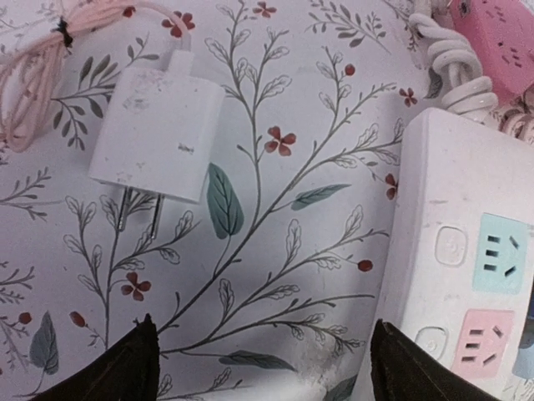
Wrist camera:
If the arm was aimed at the small white charger block located at (154, 142) but stopped at the white power strip, on which side of its target did it miss, left or right?
Answer:
Right
To drop the white power strip out of the shot soonest, which way should the camera pan, left or right?
Answer:
Left
Swinging the camera to the right, is the small white charger block located at (154, 142) lost from view earlier or later than the middle of the current shot?
Answer:
Earlier
